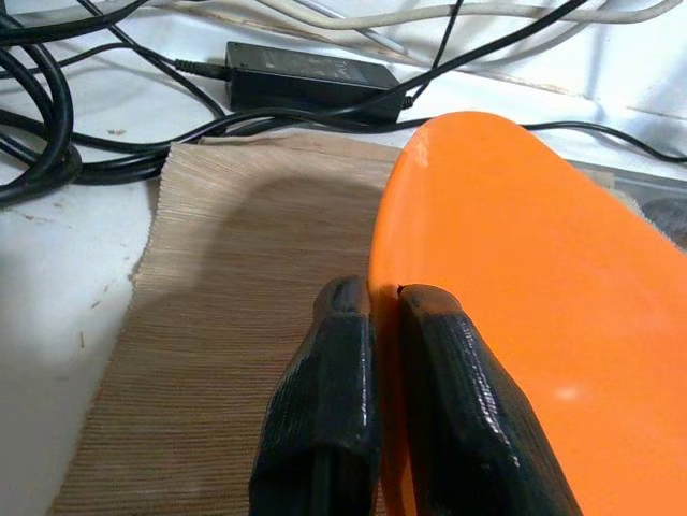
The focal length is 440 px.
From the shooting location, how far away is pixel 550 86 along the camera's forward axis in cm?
44.2

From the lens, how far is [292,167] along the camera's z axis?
262 mm

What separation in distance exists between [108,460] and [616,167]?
47.8 centimetres

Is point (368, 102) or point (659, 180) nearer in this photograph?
point (368, 102)

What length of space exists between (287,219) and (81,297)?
10.0cm

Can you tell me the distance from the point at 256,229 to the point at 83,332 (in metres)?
0.087

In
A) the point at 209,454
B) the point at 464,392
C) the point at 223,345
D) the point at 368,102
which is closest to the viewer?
the point at 464,392

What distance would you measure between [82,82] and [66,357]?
0.212 meters

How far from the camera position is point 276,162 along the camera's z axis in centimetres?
25.8

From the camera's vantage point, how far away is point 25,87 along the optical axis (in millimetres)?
195

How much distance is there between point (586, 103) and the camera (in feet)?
1.497

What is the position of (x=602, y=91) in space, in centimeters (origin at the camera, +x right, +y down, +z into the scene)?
(27.2, -17.3, 45.5)

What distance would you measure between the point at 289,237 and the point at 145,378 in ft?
0.315

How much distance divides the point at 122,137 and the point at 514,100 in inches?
14.16

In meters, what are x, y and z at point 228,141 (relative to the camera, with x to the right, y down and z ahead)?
(-0.069, -0.068, 0.256)

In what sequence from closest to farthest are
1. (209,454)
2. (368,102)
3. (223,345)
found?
(209,454) < (223,345) < (368,102)

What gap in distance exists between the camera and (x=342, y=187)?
0.877 ft

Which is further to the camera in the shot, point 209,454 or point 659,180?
point 659,180

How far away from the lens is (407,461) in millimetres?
75

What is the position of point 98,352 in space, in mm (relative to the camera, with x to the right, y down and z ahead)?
(-92, 36, 161)

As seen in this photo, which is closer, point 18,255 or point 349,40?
point 18,255

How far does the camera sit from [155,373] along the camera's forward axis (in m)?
0.154

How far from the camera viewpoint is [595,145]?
1.494 feet
